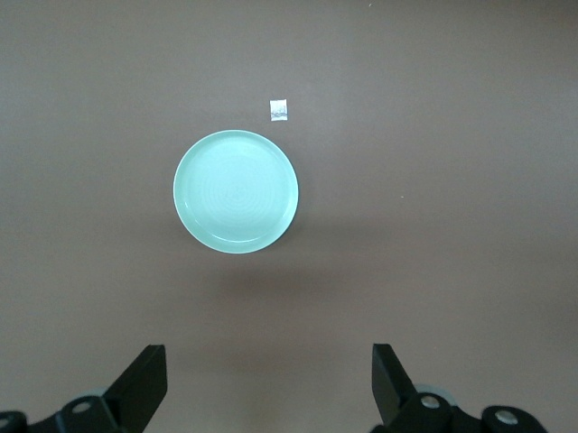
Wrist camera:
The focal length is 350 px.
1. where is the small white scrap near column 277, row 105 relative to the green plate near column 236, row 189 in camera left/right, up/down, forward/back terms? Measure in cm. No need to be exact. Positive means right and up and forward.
[6, 12, -2]
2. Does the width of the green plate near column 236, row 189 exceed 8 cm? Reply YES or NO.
YES
